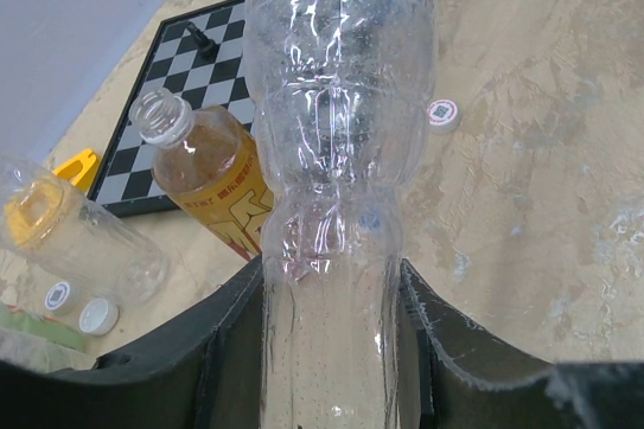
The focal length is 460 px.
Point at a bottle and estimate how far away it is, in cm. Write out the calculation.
Pixel: (205, 168)
Opposite edges: (173, 200), (245, 129)
Apparent size = sqrt((245 - 173)^2 + (200 - 129)^2) = 101 px
Real size: about 5.9 cm
Depth = focal length * real size / apparent size = 460 * 5.9 / 101 = 26.9 cm
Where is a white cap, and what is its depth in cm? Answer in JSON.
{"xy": [97, 318], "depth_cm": 40.7}
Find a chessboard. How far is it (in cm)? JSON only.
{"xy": [125, 187], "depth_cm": 47.8}
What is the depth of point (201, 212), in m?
0.281
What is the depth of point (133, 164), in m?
0.494
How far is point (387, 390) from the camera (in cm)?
10.2
